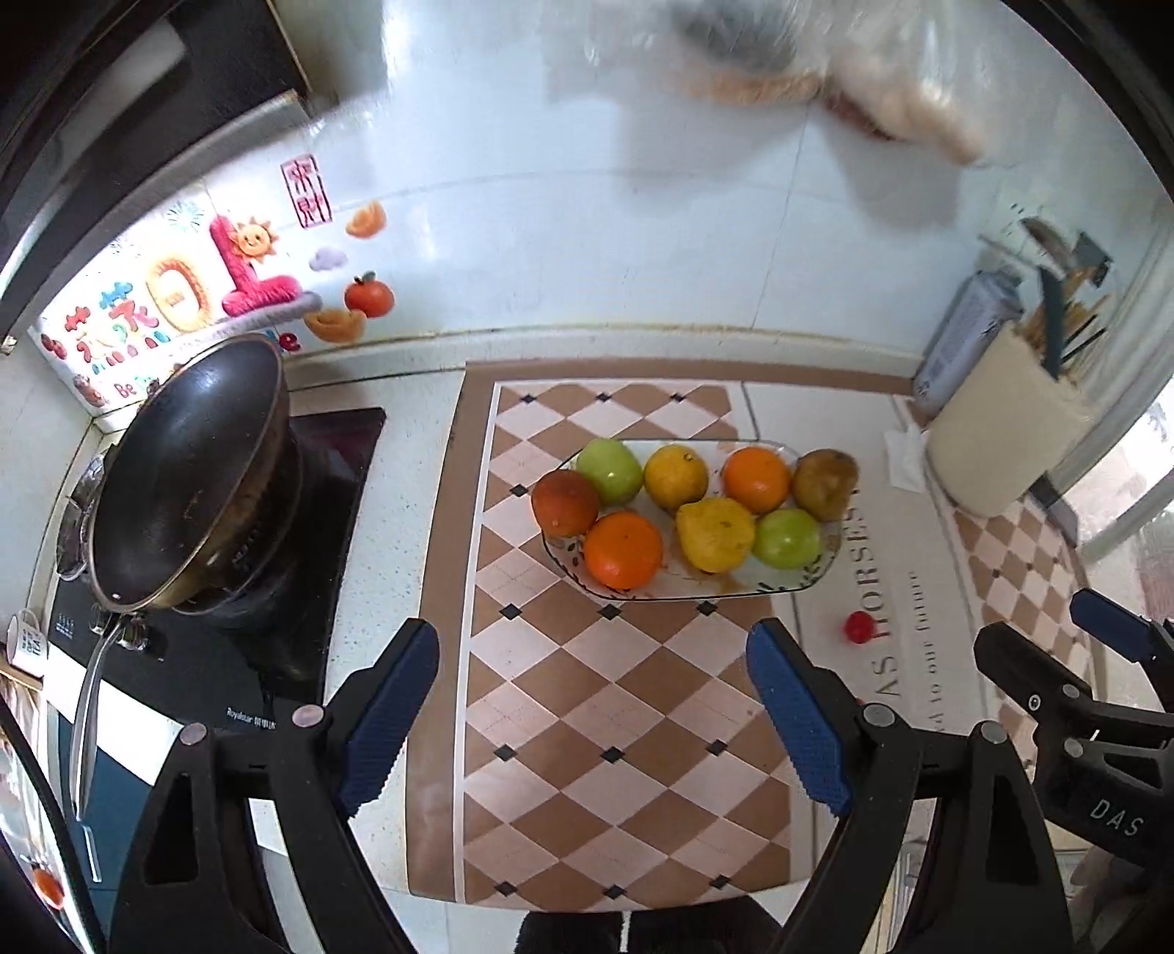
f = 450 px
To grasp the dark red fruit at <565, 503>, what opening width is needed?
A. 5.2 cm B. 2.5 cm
A.

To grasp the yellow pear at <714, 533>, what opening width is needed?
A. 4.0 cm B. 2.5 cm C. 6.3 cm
C.

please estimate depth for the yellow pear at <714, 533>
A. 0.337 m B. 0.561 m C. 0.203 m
A.

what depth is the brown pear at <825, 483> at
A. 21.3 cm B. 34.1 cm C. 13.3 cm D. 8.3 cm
B.

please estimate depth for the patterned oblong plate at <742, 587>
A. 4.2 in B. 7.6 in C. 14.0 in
C.

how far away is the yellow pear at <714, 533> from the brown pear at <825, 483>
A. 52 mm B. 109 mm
B.

